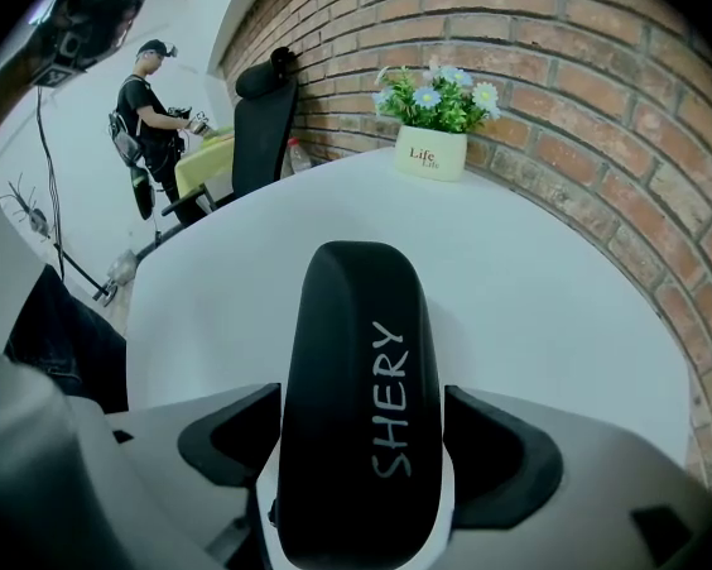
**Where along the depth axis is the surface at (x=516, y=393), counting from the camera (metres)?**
I'd say 0.101 metres.

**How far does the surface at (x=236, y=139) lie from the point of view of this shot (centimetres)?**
Its depth is about 74.5 centimetres.

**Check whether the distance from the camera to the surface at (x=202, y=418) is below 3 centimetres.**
no

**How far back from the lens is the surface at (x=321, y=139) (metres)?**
Looks like 0.656 metres.

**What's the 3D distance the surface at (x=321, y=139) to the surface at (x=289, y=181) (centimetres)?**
It comes to 51.5 centimetres.

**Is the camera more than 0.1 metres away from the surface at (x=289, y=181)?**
yes

